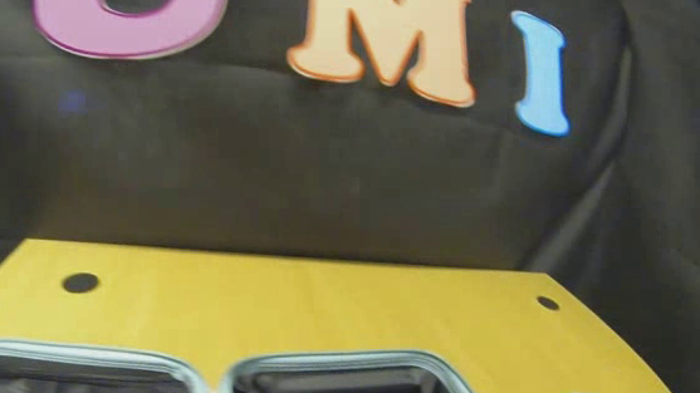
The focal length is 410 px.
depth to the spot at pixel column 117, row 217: 53.6 centimeters
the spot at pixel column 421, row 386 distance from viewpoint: 35.9 centimeters
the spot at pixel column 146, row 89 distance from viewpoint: 47.9 centimeters
